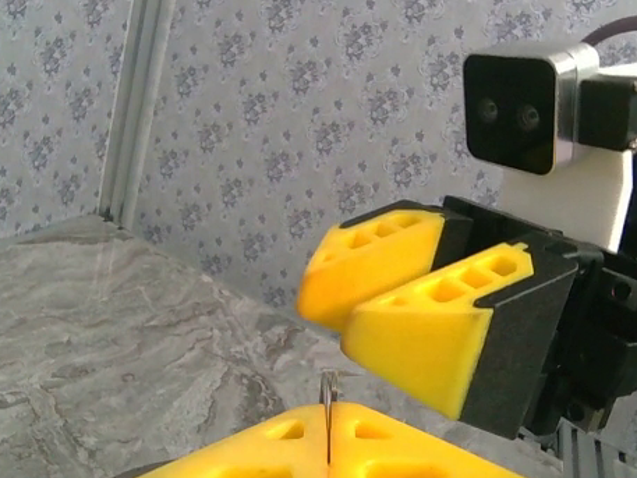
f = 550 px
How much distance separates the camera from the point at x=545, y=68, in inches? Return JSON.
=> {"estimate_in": 6.9}
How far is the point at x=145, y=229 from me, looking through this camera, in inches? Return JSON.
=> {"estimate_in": 35.2}
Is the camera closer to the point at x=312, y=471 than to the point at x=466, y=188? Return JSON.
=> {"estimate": true}
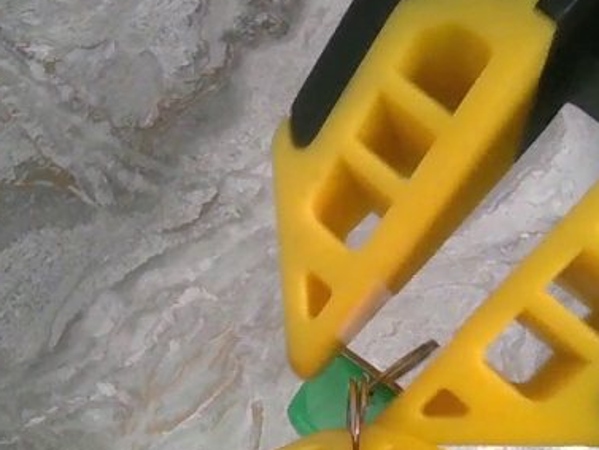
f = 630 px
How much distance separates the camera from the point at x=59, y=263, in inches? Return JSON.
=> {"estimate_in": 12.6}
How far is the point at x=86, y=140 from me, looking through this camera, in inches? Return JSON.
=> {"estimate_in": 14.2}
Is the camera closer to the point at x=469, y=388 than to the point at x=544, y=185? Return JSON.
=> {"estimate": true}
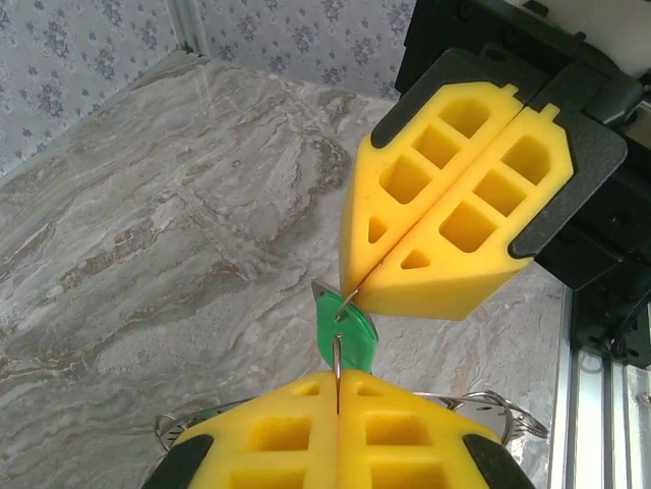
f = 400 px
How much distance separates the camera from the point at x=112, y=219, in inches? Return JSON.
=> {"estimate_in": 19.4}
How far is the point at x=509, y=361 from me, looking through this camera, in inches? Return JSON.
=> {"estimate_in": 15.2}
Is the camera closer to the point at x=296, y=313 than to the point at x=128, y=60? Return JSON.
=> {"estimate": true}
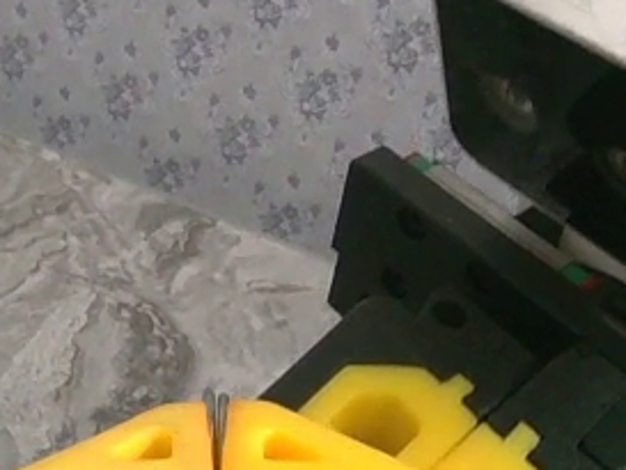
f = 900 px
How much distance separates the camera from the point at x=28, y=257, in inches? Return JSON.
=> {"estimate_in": 24.4}
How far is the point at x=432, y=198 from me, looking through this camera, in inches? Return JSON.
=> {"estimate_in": 6.4}
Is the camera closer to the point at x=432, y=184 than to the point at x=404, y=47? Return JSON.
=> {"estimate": true}
